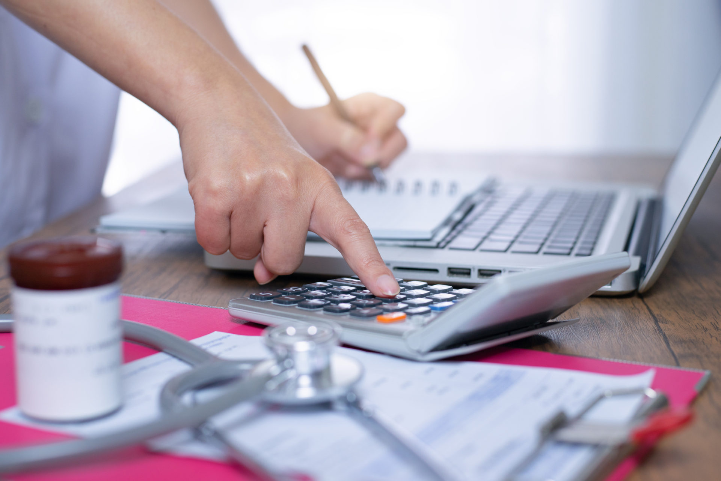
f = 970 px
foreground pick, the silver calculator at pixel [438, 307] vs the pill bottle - The pill bottle.
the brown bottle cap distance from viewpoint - 38.4 cm.
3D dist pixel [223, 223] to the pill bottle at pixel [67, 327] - 17.8 cm.
